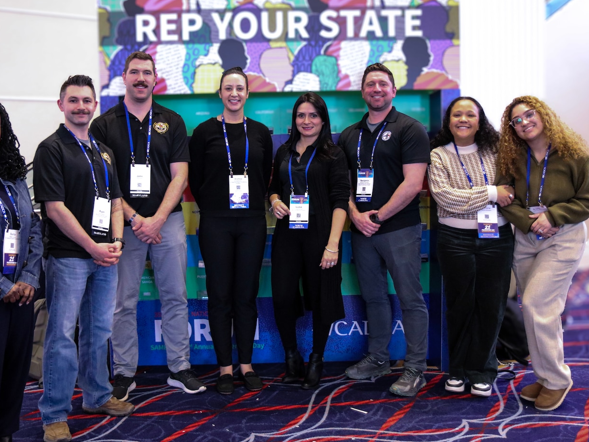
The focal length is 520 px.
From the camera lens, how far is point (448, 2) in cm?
327

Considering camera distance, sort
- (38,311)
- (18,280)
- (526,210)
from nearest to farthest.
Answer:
(18,280)
(526,210)
(38,311)

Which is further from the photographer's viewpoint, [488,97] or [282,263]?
[488,97]

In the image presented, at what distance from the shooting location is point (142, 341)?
3368 mm

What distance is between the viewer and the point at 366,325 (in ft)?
11.2

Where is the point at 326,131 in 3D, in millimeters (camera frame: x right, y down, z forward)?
(183, -506, 2941)

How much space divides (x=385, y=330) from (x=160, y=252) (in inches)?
55.3

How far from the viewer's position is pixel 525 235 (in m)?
2.75

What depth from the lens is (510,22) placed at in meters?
3.52

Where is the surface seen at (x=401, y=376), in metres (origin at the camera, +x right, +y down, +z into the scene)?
(0.60, 0.89, 2.98)

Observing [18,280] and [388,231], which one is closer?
[18,280]

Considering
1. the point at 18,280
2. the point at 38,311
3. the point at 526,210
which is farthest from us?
the point at 38,311

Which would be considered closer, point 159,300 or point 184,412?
point 184,412

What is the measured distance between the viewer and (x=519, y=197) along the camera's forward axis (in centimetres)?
272

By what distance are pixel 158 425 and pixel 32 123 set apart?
14.9ft

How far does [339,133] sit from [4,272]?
2.16 metres

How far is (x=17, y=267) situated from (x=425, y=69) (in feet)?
8.39

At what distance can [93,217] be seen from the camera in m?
2.35

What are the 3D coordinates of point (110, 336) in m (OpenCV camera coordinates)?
(-0.95, 0.59, 2.66)

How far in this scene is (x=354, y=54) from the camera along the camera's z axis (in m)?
3.29

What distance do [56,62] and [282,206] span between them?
4351 mm

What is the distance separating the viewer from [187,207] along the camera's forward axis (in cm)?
333

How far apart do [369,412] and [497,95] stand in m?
2.25
